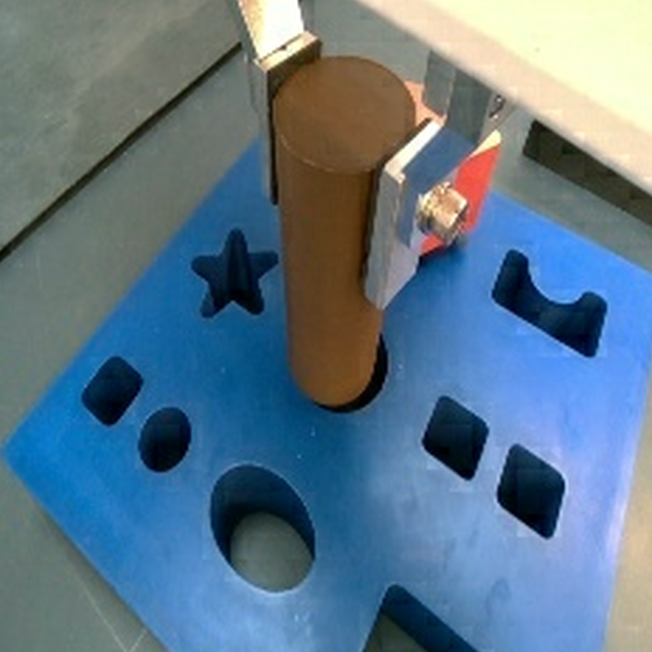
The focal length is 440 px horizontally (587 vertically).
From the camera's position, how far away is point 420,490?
18.0 cm

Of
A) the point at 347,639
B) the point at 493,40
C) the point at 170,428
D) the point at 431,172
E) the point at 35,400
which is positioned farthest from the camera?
the point at 35,400

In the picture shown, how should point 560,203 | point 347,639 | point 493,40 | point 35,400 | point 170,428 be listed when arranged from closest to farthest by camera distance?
point 493,40
point 347,639
point 170,428
point 35,400
point 560,203

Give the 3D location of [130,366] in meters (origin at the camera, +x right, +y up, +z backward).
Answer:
(-0.092, -0.014, -0.204)

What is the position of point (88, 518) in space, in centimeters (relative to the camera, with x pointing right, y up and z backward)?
(-9.5, -5.8, -17.1)

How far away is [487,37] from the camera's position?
70mm

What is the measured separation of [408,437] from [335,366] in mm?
45

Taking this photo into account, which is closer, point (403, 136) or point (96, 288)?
point (403, 136)

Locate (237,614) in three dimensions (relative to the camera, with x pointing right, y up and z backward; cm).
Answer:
(-3.2, -7.9, -15.9)

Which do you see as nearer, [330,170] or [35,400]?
[330,170]

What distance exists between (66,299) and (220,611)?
0.20 meters

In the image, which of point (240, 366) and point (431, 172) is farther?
point (240, 366)

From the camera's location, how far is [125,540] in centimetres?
16.8

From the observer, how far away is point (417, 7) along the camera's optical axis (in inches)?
2.96

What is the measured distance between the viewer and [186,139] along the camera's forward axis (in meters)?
0.35

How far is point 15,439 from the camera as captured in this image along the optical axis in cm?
18.5

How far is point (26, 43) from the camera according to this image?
11.58 inches

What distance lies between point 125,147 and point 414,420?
0.934ft

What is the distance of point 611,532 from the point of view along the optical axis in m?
0.17

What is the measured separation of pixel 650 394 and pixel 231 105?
1.094 ft

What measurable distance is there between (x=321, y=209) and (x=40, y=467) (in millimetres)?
150

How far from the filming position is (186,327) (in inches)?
8.33

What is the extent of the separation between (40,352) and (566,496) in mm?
286
